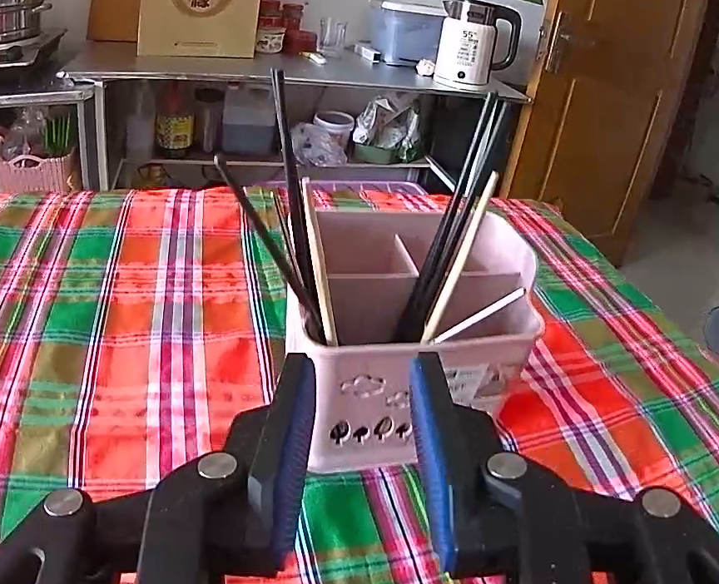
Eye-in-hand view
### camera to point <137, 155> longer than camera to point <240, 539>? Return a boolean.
True

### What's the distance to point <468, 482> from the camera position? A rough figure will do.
About 8 cm.

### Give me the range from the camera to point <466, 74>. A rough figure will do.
Point <466, 74> sits about 120 cm away.

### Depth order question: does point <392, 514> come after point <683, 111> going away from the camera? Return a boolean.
False

